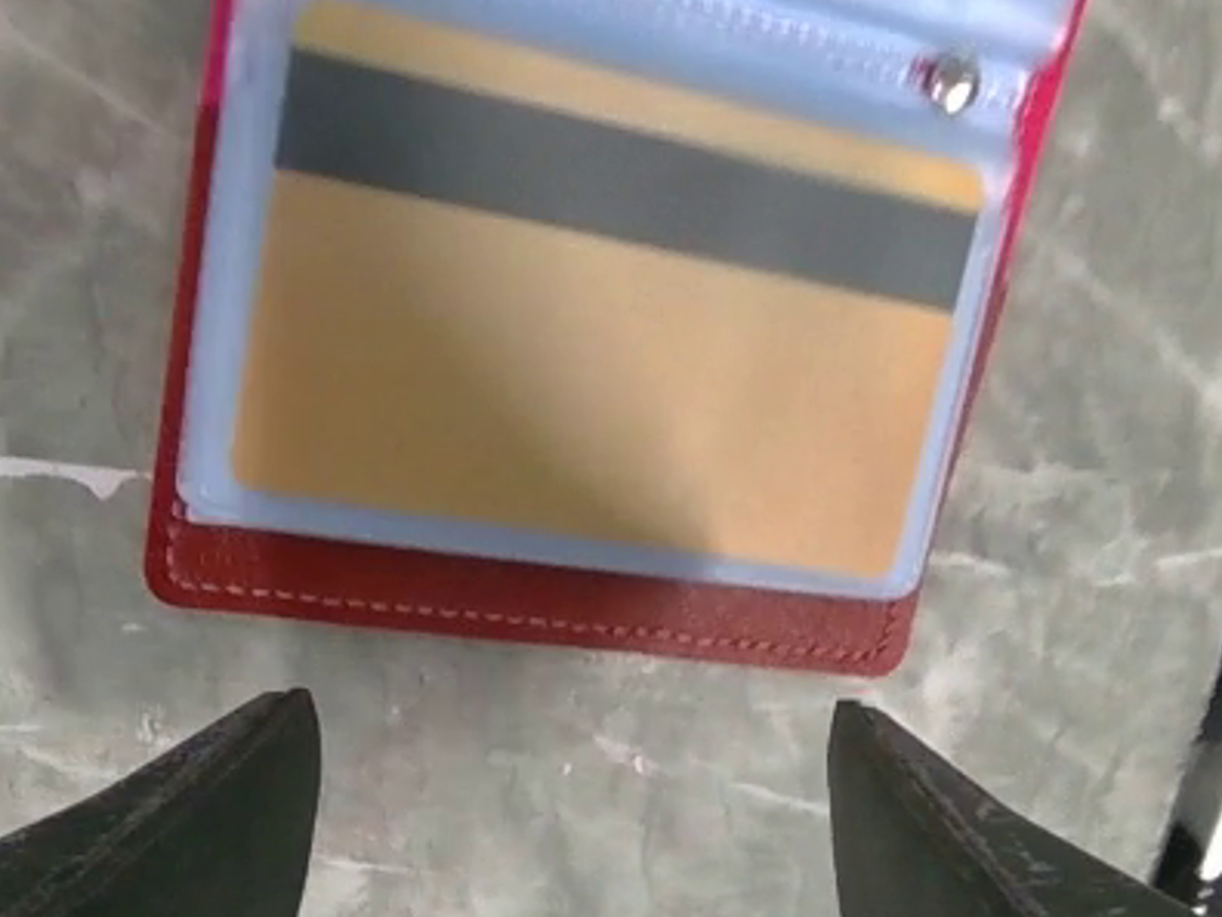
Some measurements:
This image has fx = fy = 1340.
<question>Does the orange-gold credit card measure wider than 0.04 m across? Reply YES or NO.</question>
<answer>YES</answer>
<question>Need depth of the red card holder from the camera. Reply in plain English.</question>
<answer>Measured from the camera, the red card holder is 0.161 m away.</answer>
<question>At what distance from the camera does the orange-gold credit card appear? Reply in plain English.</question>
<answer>The depth of the orange-gold credit card is 0.158 m.</answer>
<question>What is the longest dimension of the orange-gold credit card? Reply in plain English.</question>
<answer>The longest measurement of the orange-gold credit card is around 0.085 m.</answer>
